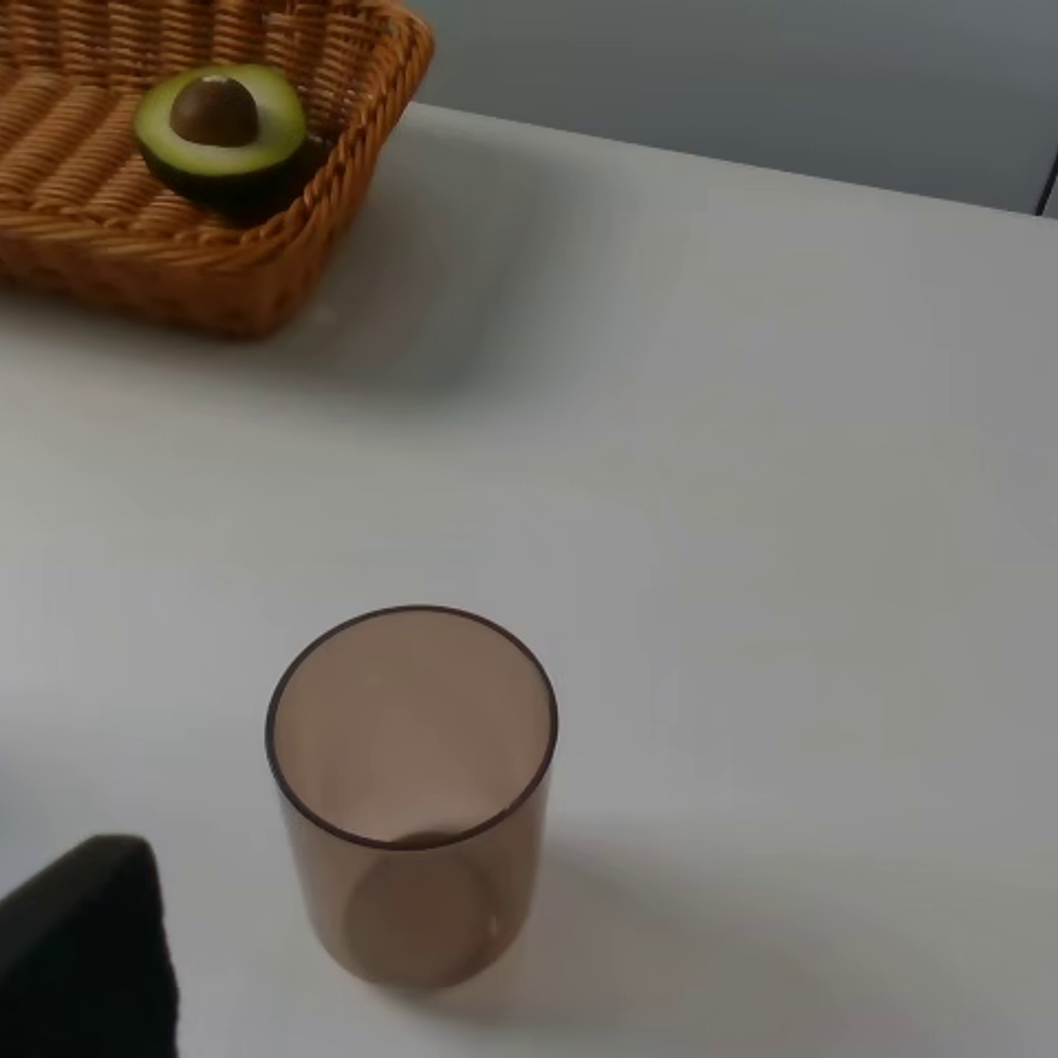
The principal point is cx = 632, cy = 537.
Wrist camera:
Q: Tell me the x, y and z of the avocado as seen from the camera, in cm, with x right, y down, z forward.
A: (-16.5, -16.4, 54.0)
